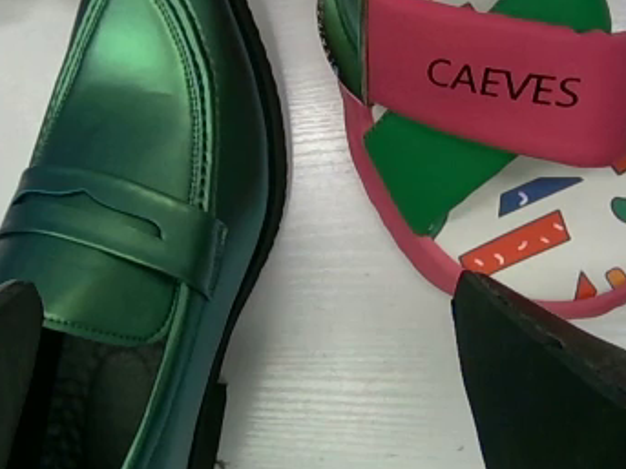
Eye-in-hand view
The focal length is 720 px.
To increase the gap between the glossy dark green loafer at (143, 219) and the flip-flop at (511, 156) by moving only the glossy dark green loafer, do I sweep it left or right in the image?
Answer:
left
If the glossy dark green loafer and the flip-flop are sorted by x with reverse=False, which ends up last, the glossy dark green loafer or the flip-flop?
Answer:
the flip-flop
